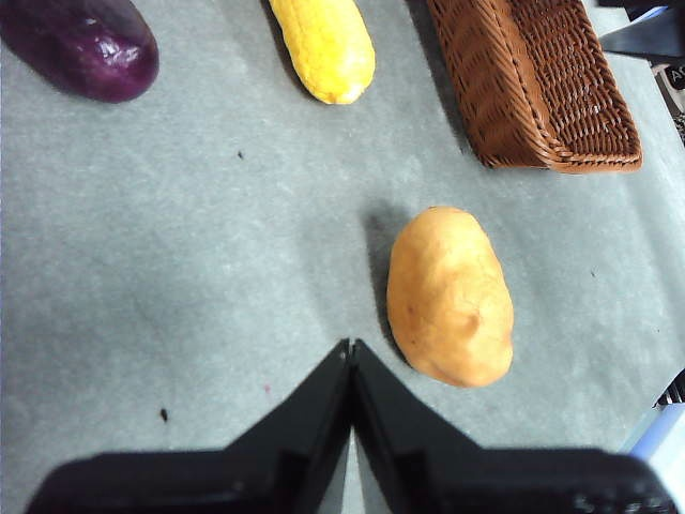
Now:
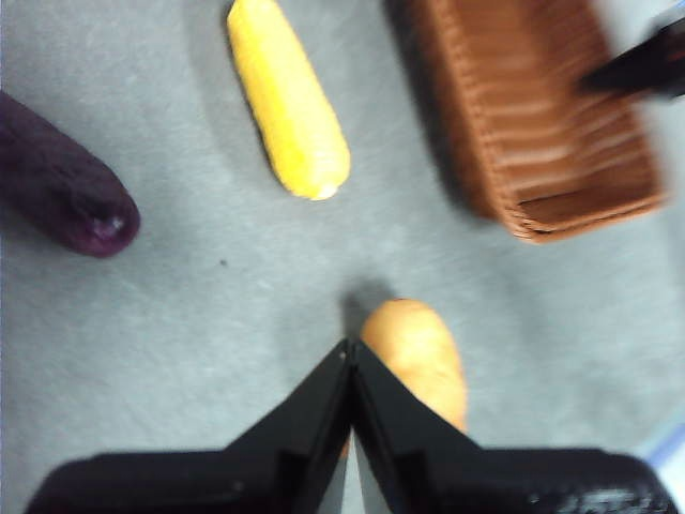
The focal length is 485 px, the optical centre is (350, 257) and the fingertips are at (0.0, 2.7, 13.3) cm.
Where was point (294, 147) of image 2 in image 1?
[323, 30]
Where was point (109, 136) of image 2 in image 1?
out of view
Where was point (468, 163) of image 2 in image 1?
[487, 90]
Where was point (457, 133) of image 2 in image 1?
[474, 62]
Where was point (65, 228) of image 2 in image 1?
[73, 42]
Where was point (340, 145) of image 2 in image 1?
[367, 40]
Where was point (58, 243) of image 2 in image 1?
[57, 83]
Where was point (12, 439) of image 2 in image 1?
out of view
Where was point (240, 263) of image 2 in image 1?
[258, 160]
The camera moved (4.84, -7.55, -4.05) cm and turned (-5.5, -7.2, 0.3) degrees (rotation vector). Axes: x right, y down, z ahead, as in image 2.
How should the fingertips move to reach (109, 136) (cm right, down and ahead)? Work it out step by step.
Match in image 1: out of view, so can't triangulate
Depth by eye: about 26.0 cm
Right of the camera = (x - centre x) * depth / focal length = (109 - 350) * 26.0 / 485 = -12.9 cm
Down from the camera = (y - centre y) * depth / focal length = (136 - 257) * 26.0 / 485 = -6.5 cm
Offset = (right, down, depth) - fingertips = (-12.9, -6.5, 26.0) - (0.0, 2.7, 13.3) = (-12.9, -9.2, 12.7) cm
If I closed now, would that point be between the fingertips? no
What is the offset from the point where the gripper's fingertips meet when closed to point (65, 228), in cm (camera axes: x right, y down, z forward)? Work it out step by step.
Match in image 1: (73, 42)
Lens distortion: small
With the camera's turn undone = (73, 42) rotated by (5.5, 7.2, -0.3) degrees = (137, 1)
Parallax in y = 1 - 228 = -227 px
Pixels from centre = 1 - 257 = -256 px
Depth = (focal length * move down - pixels from centre * move ahead) / parallax = (485 * (-7.55) - (-256) * (-4.05)) / (-227) = (-3661.75 - 1036.8) / (-227) = -4698.55 / (-227) = 20.7 cm
Right of the camera = (x - centre x) * depth / focal length = (65 - 350) * 20.7 / 485 = -12.2 cm
Down from the camera = (y - centre y) * depth / focal length = (228 - 257) * 20.7 / 485 = -1.2 cm
Offset = (right, down, depth) - fingertips = (-12.2, -1.2, 20.7) - (0.0, 2.7, 13.3) = (-12.2, -3.9, 7.4) cm
If I closed now, would that point be between the fingertips? no
